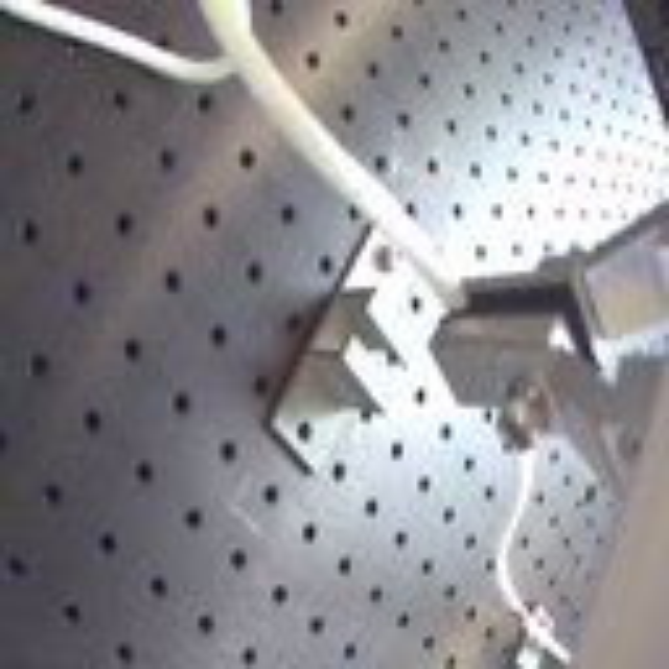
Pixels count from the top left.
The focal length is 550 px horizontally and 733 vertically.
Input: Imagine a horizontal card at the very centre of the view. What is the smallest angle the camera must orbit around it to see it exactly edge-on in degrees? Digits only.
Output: 55
